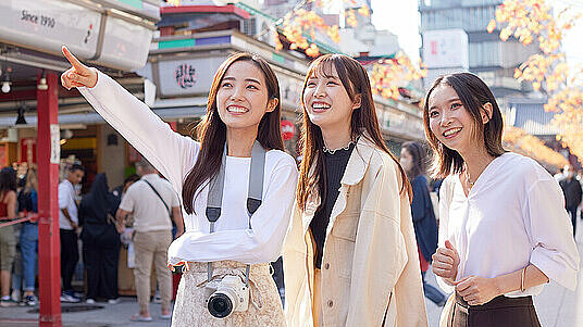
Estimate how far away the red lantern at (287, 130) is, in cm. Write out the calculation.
Edges: (287, 120), (287, 140)
True span ≈ 33.6 cm
Apparent span = 140 - 120 = 20 px
Focal length ≈ 730 px
Distance = focal length · true span / apparent span = 730 · 33.6 / 20 = 1226.4 cm
